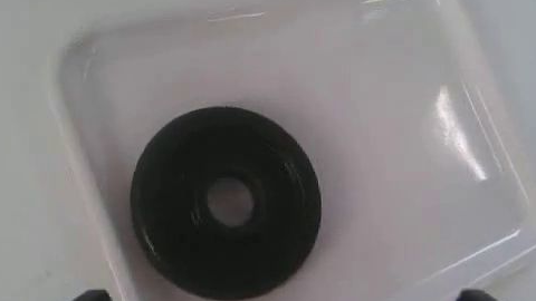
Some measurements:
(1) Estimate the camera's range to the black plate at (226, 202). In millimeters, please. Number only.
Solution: 287
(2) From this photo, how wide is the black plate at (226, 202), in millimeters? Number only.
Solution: 103
